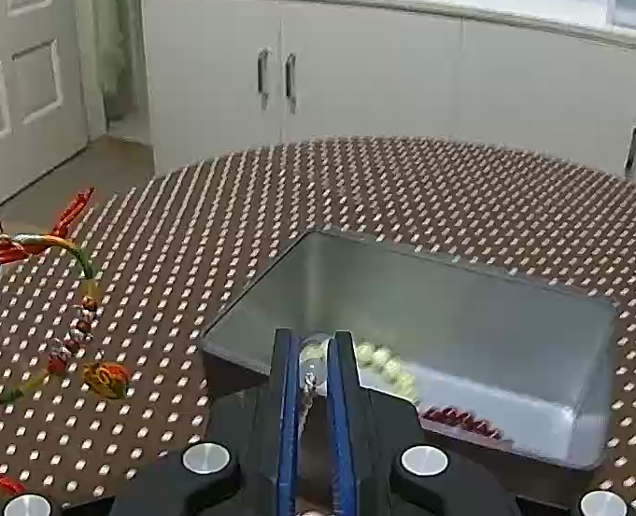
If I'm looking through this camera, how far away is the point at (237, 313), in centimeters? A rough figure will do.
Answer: 22 centimeters
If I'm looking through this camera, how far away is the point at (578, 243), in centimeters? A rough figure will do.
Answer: 38 centimeters
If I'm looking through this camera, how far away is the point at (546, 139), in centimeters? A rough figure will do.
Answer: 95 centimeters
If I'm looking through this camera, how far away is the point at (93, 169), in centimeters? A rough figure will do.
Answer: 210 centimeters
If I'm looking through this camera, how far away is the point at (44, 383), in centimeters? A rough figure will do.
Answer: 26 centimeters
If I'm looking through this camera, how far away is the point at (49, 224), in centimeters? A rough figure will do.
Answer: 174 centimeters
